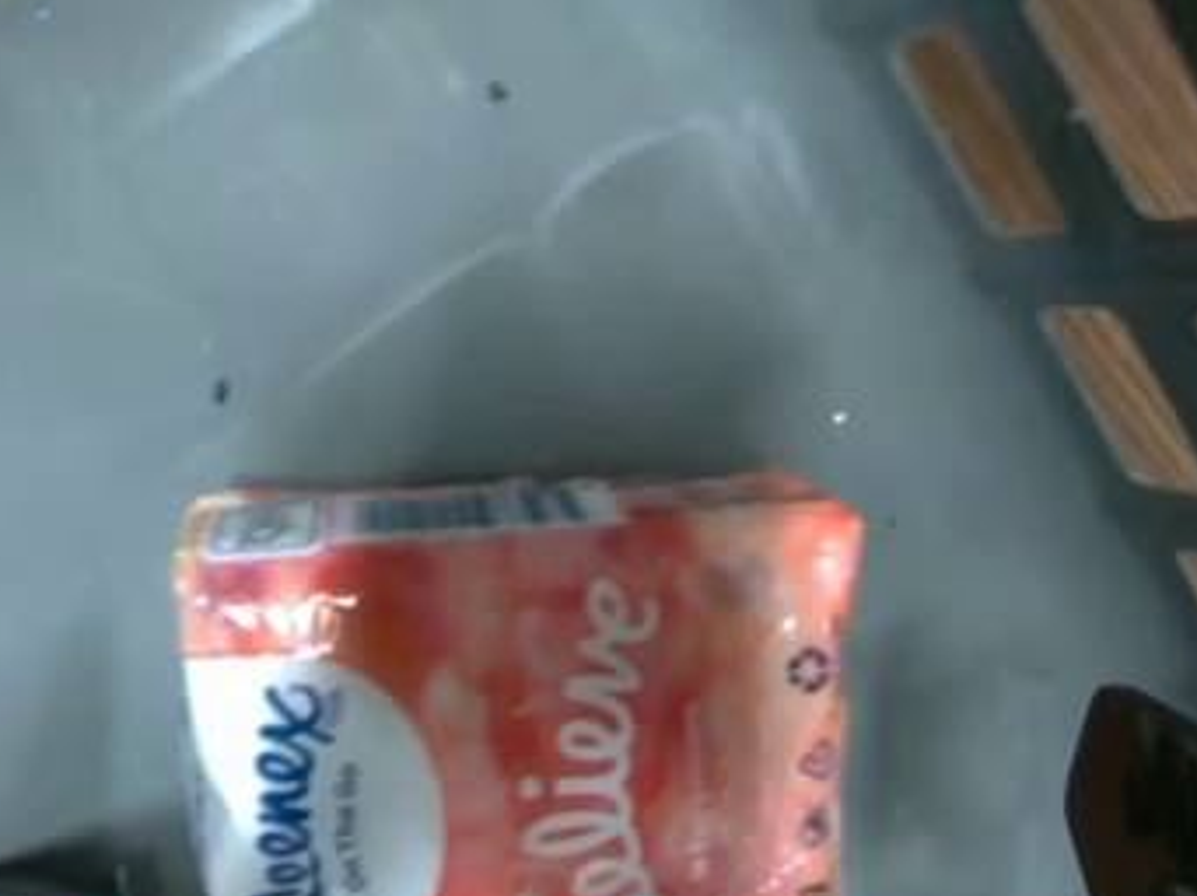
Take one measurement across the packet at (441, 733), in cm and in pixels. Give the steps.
True size ≈ 6.9 cm
Edges: (192, 742), (846, 719)
Size in the image = √((846 - 192)² + (742 - 719)²) = 654 px
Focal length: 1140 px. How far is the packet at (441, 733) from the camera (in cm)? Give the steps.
Depth = focal length · true size / size in the image = 1140 · 6.9 / 654 = 12.0 cm
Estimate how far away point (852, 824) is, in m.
0.15
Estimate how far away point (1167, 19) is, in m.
0.09
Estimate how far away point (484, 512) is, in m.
0.12
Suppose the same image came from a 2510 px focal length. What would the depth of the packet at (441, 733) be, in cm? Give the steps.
Depth = focal length · true size / size in the image = 2510 · 6.9 / 654 = 26.5 cm
